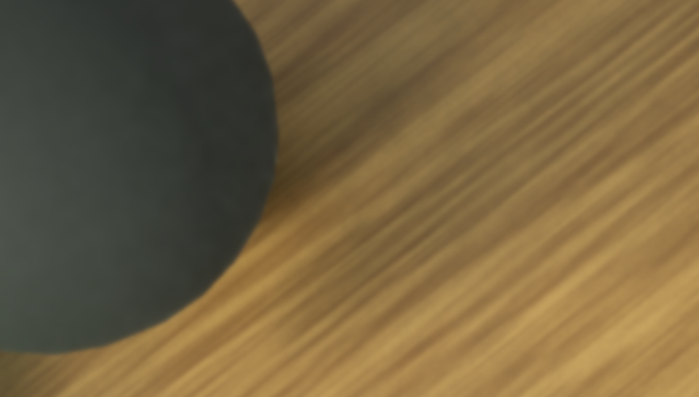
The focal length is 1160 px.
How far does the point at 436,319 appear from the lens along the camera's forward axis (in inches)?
5.22

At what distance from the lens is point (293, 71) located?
143 millimetres

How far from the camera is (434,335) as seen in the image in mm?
132

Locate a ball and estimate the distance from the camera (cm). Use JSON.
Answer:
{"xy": [39, 129], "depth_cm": 10.0}

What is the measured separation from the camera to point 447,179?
13.6cm

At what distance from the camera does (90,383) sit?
0.140 meters

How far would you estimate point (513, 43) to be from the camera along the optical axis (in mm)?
138
